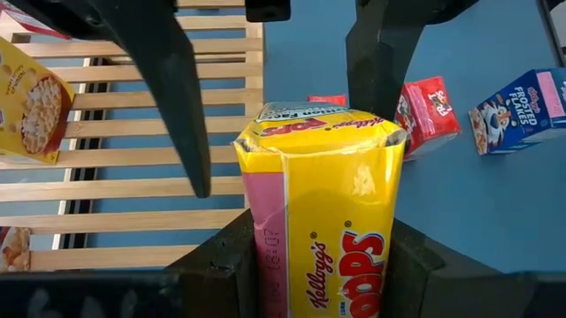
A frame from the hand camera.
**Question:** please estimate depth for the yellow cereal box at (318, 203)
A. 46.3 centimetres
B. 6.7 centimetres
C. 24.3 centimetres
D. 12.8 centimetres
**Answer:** B

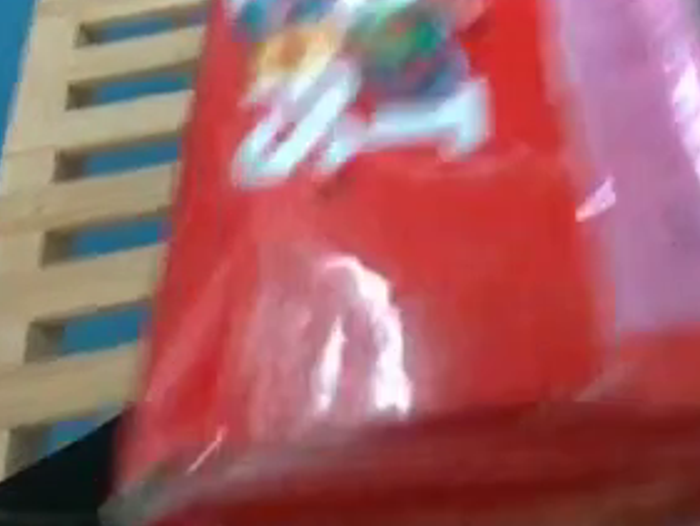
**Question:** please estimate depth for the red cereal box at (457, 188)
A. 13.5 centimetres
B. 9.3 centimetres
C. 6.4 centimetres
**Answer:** C

